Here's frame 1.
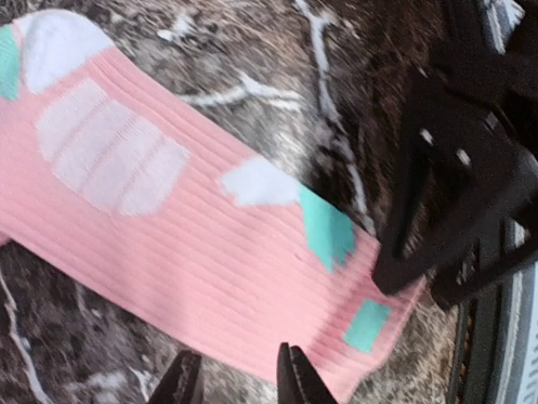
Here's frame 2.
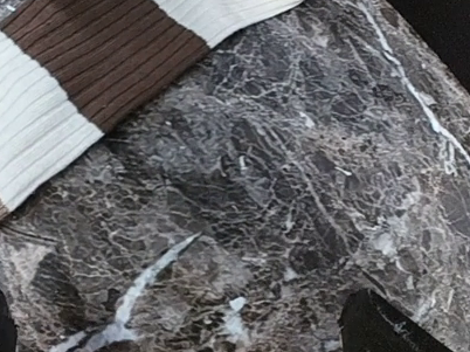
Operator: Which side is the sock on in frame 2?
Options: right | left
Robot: left
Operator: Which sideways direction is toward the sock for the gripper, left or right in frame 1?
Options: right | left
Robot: left
